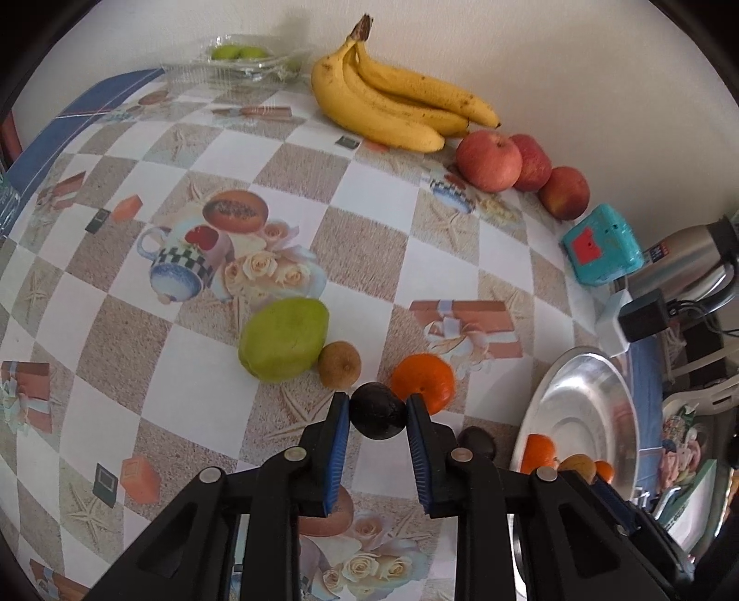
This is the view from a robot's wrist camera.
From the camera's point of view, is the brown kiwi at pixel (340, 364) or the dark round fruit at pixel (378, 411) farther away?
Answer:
The brown kiwi is further away.
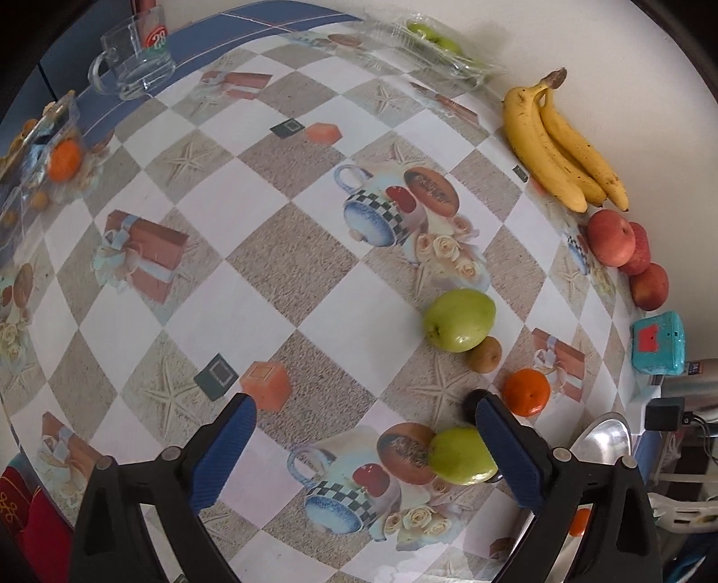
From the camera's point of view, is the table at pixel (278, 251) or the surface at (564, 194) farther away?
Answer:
The surface at (564, 194) is further away.
